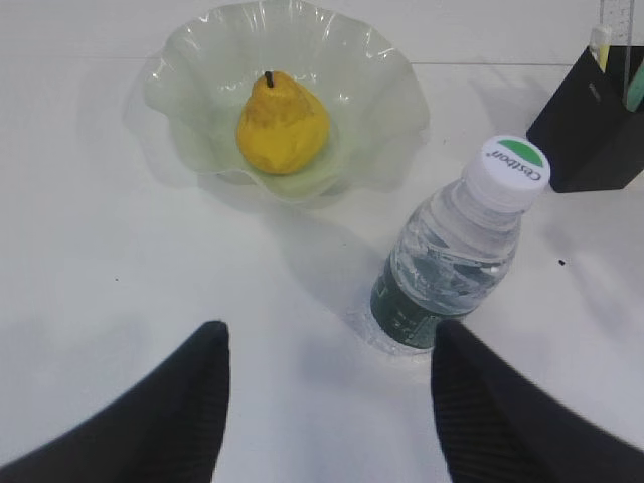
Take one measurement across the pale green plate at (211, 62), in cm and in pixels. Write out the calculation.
Physical span ≈ 20.8 cm
Opposite edges: (160, 56), (410, 139)
Span in the image = √((410 - 160)² + (139 - 56)²) = 263 px
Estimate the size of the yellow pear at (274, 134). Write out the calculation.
Physical span ≈ 6.9 cm
Opposite edges: (253, 164), (306, 90)
Span in the image = √((306 - 253)² + (164 - 90)²) = 91 px
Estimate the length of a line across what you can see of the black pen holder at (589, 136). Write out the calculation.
Physical span ≈ 11.5 cm
Opposite edges: (581, 55), (589, 190)
Span in the image = √((589 - 581)² + (190 - 55)²) = 135 px
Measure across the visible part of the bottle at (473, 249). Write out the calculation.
Physical span ≈ 5.6 cm
Opposite edges: (417, 207), (505, 273)
Span in the image = √((505 - 417)² + (273 - 207)²) = 110 px
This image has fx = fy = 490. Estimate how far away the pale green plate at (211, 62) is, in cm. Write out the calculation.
Depth = focal length × physical span / span in the image = 490 × 20.8 / 263 = 38.8 cm
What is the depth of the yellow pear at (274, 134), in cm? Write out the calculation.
Depth = focal length × physical span / span in the image = 490 × 6.9 / 91 = 37.2 cm
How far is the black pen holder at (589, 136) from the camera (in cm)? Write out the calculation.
Depth = focal length × physical span / span in the image = 490 × 11.5 / 135 = 41.7 cm
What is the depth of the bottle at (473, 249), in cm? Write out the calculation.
Depth = focal length × physical span / span in the image = 490 × 5.6 / 110 = 24.9 cm
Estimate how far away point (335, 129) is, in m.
0.44
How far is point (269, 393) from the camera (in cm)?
31.5
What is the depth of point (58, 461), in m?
0.07
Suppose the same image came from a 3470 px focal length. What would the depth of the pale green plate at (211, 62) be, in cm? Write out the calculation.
Depth = focal length × physical span / span in the image = 3470 × 20.8 / 263 = 274.4 cm
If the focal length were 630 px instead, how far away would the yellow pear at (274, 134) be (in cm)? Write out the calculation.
Depth = focal length × physical span / span in the image = 630 × 6.9 / 91 = 47.8 cm
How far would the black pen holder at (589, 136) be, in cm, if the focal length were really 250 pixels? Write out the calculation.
Depth = focal length × physical span / span in the image = 250 × 11.5 / 135 = 21.3 cm
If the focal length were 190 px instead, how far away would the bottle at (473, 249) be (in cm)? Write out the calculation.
Depth = focal length × physical span / span in the image = 190 × 5.6 / 110 = 9.7 cm
